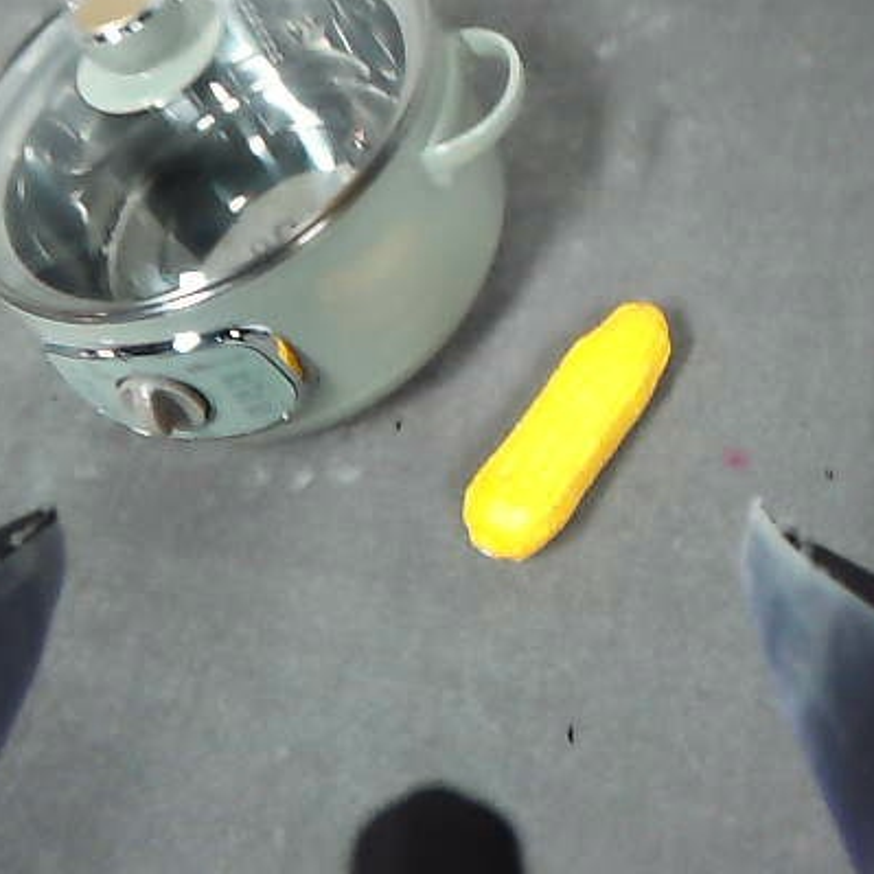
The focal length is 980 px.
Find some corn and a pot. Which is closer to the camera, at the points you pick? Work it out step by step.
Corn: pixel (535, 478), depth: about 40.5 cm
Pot: pixel (224, 182), depth: about 55.2 cm
Depths: 40.5 < 55.2
Closer: corn
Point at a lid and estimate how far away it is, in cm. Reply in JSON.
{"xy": [136, 174], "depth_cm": 52.6}
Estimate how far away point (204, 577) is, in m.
0.471
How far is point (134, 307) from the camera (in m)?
0.399
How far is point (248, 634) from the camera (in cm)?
44.9
